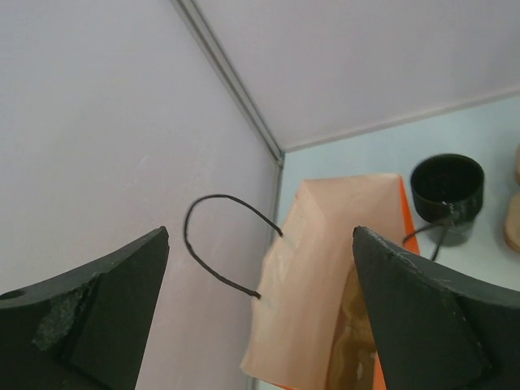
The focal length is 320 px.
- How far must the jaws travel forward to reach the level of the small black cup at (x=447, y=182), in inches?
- 9.3 inches
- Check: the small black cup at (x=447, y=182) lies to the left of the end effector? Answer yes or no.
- no
